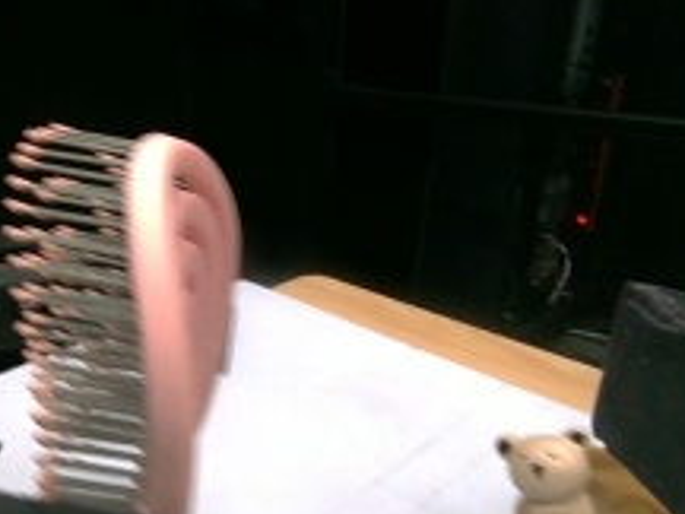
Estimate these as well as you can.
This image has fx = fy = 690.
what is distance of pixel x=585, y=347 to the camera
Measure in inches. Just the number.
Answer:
77.6
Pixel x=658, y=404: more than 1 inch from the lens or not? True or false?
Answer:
True
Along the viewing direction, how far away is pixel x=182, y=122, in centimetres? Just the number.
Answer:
141.8
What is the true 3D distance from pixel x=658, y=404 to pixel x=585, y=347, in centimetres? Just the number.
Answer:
198.8
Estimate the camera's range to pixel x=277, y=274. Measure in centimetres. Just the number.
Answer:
172.5
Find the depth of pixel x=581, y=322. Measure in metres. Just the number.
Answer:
2.056
